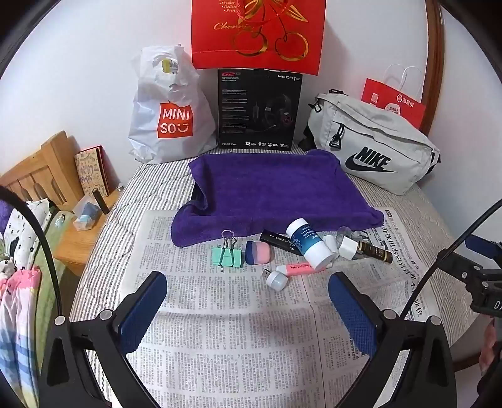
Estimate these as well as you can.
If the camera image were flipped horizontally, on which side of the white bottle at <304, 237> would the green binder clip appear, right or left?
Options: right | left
right
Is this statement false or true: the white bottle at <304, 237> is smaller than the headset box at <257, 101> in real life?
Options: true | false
true
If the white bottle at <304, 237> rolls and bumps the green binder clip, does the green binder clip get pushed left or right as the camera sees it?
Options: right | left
left
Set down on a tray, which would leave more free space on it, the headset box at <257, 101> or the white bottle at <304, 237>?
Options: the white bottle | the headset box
the white bottle
